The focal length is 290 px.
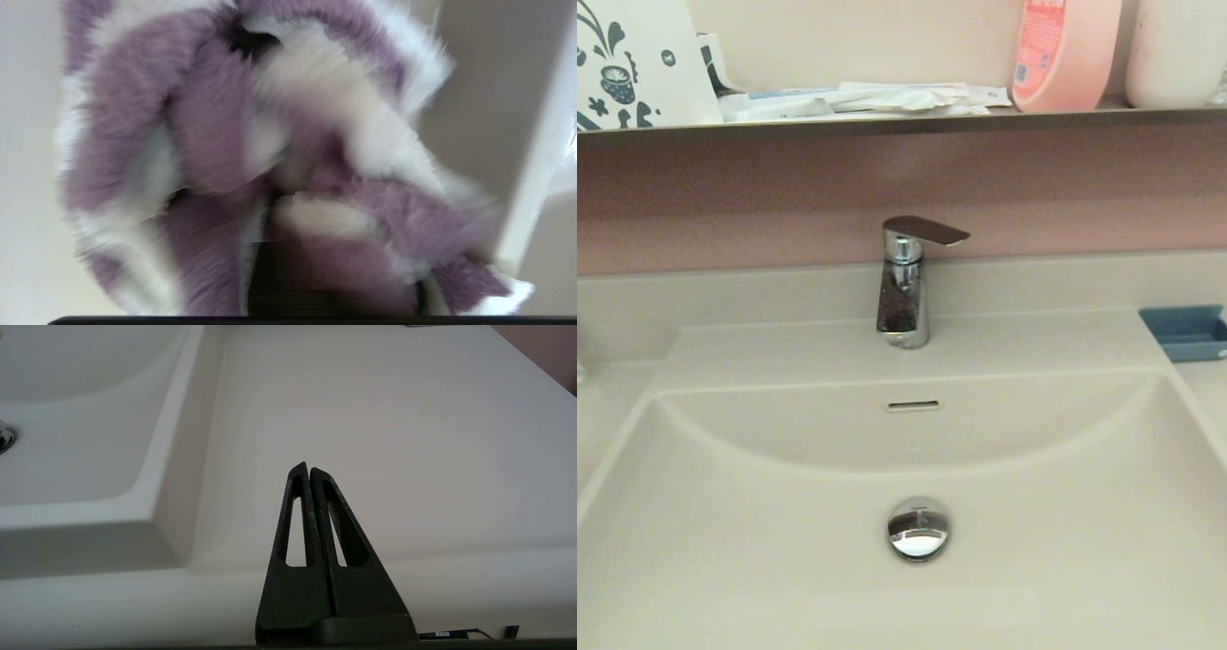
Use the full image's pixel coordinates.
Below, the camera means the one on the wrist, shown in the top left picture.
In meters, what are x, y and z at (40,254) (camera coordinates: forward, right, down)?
(0.131, -0.112, 0.040)

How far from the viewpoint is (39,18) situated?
0.104 meters

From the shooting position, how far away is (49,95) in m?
0.112

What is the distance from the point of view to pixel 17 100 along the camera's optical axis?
0.110m

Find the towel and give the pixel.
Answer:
(216, 135)

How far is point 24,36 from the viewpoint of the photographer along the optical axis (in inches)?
4.13

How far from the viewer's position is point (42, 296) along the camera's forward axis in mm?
137

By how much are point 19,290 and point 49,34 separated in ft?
0.376

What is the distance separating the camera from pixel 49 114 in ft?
0.374

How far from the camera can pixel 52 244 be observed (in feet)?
0.430

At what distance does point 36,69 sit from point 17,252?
3.17 inches

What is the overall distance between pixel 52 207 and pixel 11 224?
0.057 ft

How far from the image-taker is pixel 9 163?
0.116m

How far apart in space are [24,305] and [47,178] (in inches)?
2.58

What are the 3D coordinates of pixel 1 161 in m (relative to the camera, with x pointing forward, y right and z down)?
(0.115, -0.114, -0.002)
